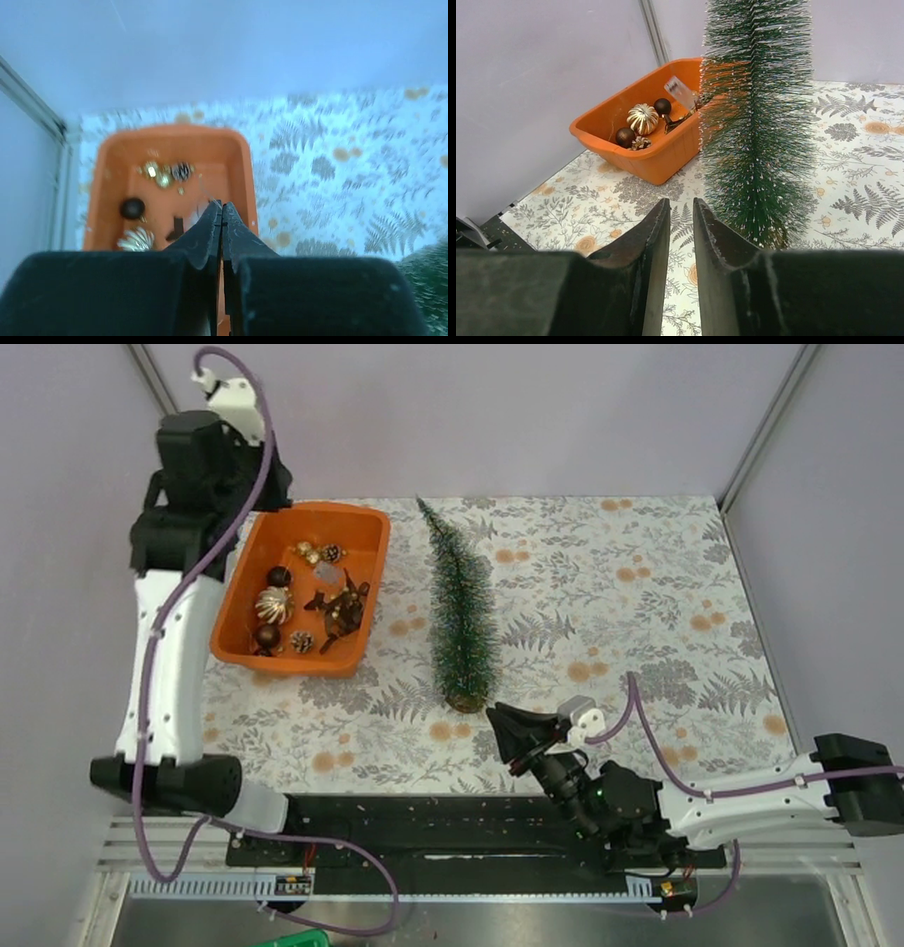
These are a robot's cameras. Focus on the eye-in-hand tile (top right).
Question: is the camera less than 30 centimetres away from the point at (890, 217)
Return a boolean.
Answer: False

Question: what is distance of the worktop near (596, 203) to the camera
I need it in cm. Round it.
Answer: 55 centimetres

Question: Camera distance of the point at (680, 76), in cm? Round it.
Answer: 77 centimetres

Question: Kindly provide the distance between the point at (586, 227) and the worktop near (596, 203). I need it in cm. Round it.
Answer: 6 centimetres

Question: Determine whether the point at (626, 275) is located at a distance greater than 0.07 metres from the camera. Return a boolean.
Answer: False

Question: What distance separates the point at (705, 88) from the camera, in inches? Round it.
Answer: 11 inches

